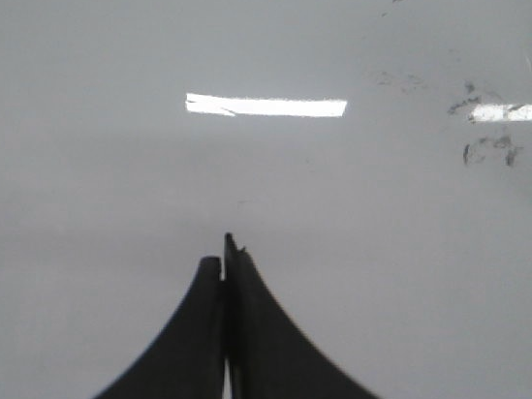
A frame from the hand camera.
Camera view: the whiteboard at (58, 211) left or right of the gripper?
left

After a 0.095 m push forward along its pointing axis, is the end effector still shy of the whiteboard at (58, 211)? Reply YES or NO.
YES

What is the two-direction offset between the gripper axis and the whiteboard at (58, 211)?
left by 0.118 m and down by 0.082 m

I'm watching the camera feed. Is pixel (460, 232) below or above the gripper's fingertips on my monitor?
above

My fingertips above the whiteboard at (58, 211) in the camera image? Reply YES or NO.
NO

